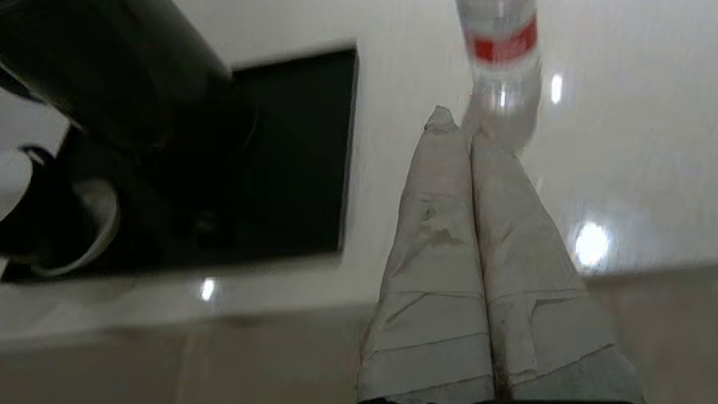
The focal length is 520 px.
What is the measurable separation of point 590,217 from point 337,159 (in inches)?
9.12

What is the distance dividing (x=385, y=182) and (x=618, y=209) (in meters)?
0.198

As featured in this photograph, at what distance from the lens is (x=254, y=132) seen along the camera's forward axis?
544mm

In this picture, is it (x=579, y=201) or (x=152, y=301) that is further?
(x=152, y=301)

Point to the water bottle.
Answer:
(497, 25)

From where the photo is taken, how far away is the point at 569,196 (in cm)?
39.9

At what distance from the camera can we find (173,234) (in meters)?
0.521

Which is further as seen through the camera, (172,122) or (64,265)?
(64,265)

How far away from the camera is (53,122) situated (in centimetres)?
69.4

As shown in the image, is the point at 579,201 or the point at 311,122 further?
the point at 311,122

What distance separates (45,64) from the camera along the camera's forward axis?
1.304 feet

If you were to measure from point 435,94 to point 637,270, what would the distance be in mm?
246

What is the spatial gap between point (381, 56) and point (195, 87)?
0.635 ft

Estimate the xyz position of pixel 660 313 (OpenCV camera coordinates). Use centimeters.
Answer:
(63.5, 23.6, 102.6)

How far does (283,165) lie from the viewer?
0.514 m

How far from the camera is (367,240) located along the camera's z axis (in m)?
0.448

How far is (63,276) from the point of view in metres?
0.542

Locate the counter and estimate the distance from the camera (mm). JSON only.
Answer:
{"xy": [712, 49], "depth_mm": 413}

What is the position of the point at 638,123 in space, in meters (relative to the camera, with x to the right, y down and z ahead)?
(0.235, -0.065, 0.407)
